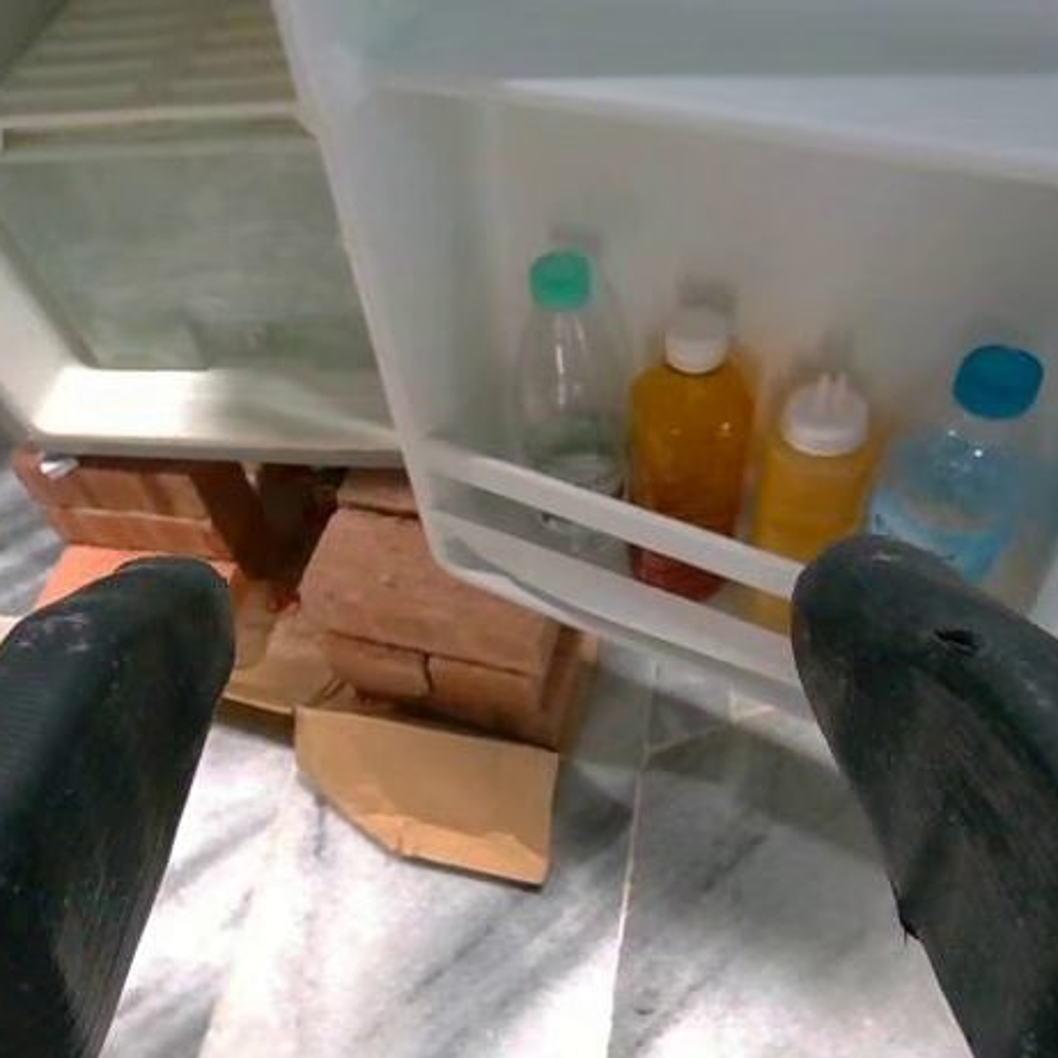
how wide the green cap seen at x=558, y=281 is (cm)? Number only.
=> 3.0
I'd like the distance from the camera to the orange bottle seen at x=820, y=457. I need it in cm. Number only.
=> 43.4
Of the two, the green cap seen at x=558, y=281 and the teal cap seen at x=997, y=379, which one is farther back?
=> green cap
